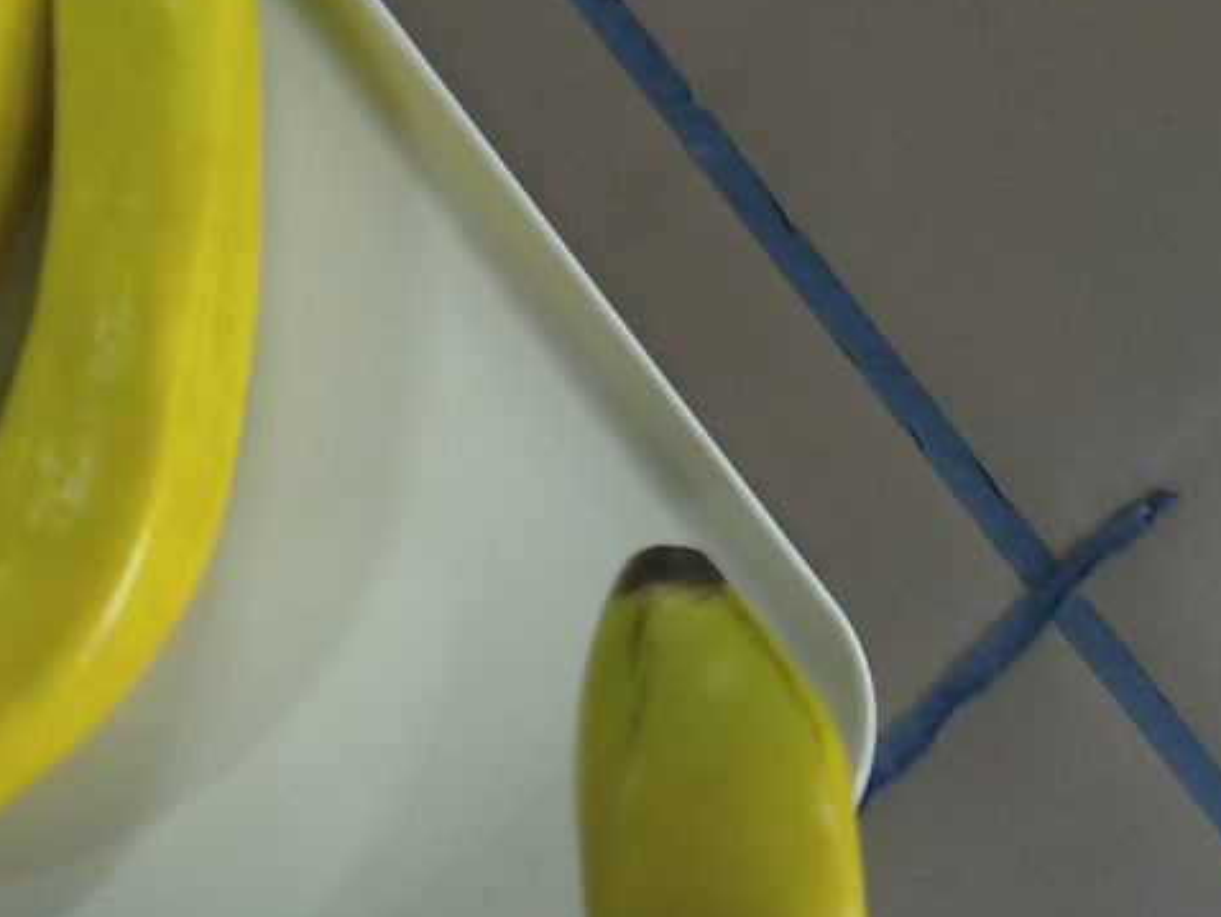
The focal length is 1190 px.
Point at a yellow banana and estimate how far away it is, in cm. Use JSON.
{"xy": [716, 810], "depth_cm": 11.0}
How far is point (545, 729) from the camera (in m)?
0.239
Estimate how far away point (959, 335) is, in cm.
27.2
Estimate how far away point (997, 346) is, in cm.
27.4
